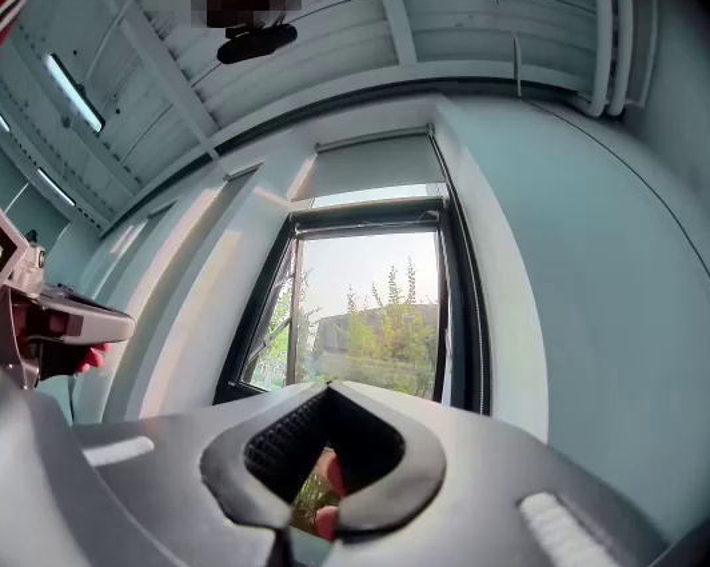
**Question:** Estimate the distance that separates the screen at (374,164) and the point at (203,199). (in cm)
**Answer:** 129.9 cm.

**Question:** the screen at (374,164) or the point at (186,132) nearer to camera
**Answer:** The screen at (374,164).

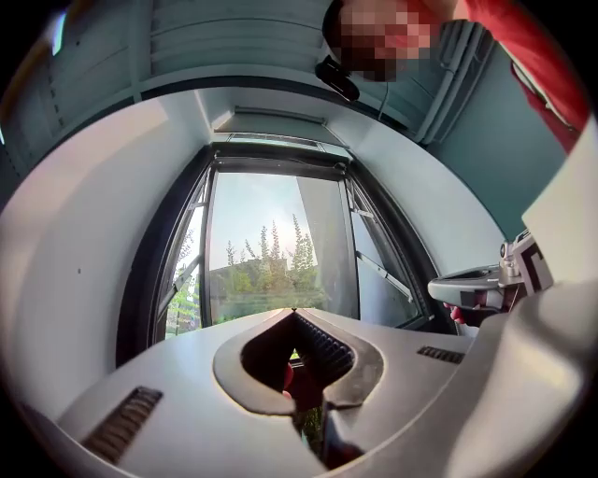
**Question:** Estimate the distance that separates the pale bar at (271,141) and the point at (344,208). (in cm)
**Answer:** 51.5 cm.

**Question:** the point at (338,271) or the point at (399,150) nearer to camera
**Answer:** The point at (399,150).

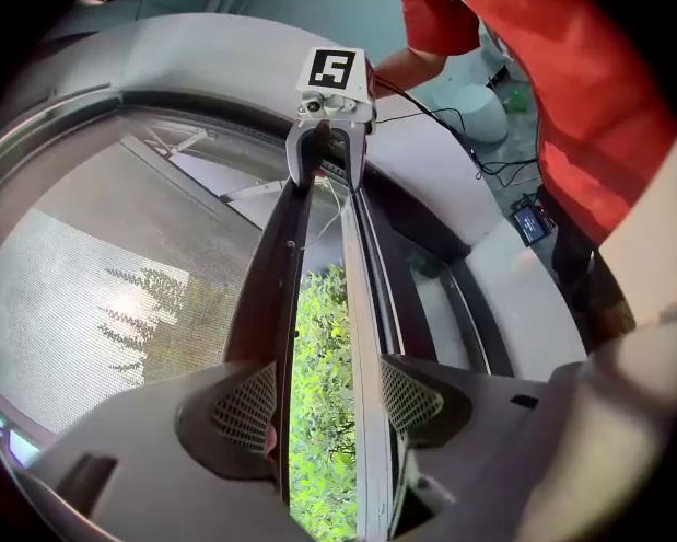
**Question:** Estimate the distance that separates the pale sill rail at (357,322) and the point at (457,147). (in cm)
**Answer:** 59.3 cm.

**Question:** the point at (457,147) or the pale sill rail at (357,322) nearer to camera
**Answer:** The pale sill rail at (357,322).

